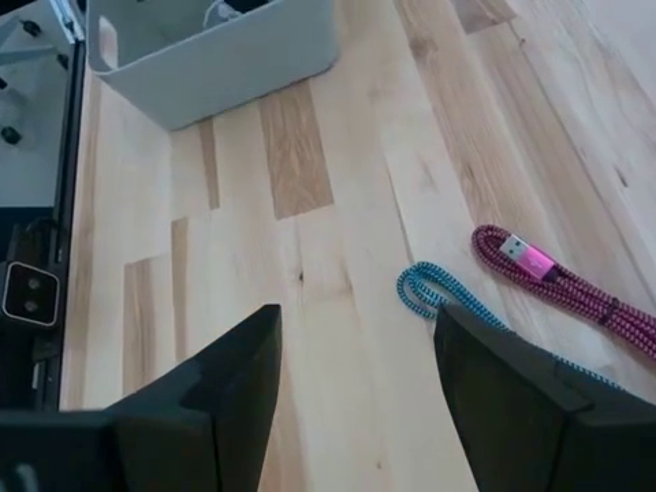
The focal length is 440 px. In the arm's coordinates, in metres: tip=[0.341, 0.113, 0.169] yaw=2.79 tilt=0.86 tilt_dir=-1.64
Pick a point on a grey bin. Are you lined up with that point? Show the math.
Grey bin: at (216, 55)
Going straight down, the gripper lands at: (428, 407)
Error right in the image ≈ -0.126 m
Error up in the image ≈ 0.254 m
Image right, in the arm's axes = (cos(yaw), sin(yaw)) = (cos(2.79), sin(2.79)) = (-0.939, 0.344)
Image up, in the arm's axes = (-sin(yaw), cos(yaw)) = (-0.344, -0.939)
Move = error right * image right + error up * image up = -0.126 * (-0.939, 0.344) + 0.254 * (-0.344, -0.939) = (0.031, -0.282) m
Goal = tip + move = (0.341, 0.113) + (0.031, -0.282) = (0.372, -0.169) m
Distance to move = sqrt(0.031^2 + (-0.282)^2) = 0.284 m
Lined up (within 0.02 m)? 0.284 >= 0.02, so no
